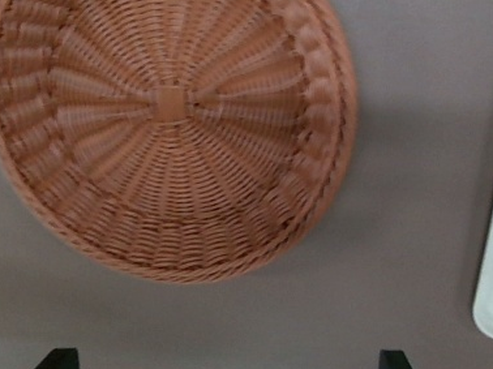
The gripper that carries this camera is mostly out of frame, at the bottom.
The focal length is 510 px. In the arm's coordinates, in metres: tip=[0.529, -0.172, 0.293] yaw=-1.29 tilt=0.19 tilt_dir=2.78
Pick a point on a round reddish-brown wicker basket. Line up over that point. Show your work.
Round reddish-brown wicker basket: pixel (167, 76)
Where the gripper would land: (291, 153)
Error right in the picture ≈ -0.101 m
Error up in the picture ≈ 0.064 m
Picture right, in the arm's axes = (cos(yaw), sin(yaw)) = (cos(-1.29), sin(-1.29)) = (0.277, -0.961)
Picture up, in the arm's axes = (-sin(yaw), cos(yaw)) = (0.961, 0.277)
Move = error right · picture right + error up · picture up = -0.101 · (0.277, -0.961) + 0.064 · (0.961, 0.277) = (0.034, 0.115) m
New position = tip + move = (0.529, -0.172) + (0.034, 0.115) = (0.563, -0.057) m
Length of the move = √(0.034² + 0.115²) = 0.120 m
Lined up already (within 0.02 m)? 0.120 ≥ 0.02, so no
